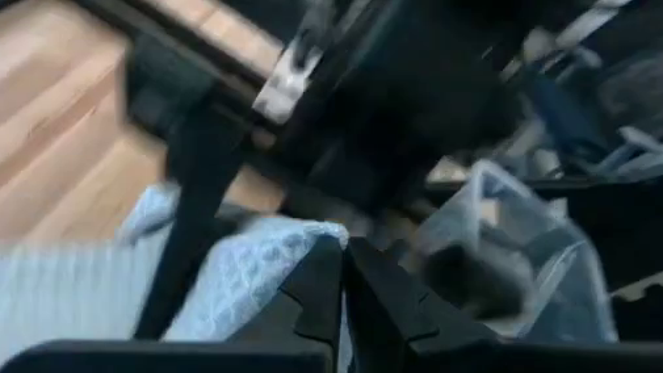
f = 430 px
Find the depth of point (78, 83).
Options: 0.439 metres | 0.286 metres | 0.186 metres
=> 0.439 metres
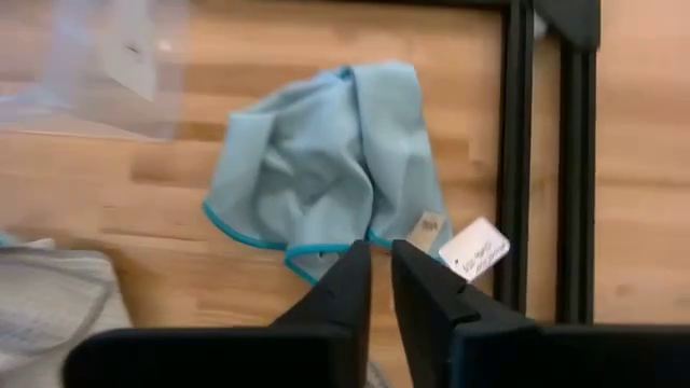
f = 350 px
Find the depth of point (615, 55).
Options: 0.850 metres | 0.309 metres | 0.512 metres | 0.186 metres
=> 0.309 metres
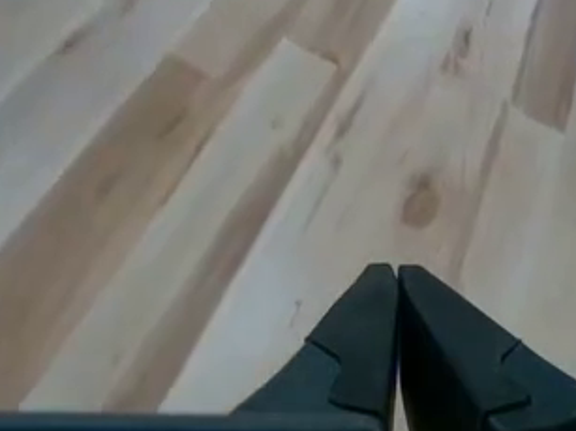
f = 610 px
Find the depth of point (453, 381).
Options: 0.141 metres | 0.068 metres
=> 0.068 metres
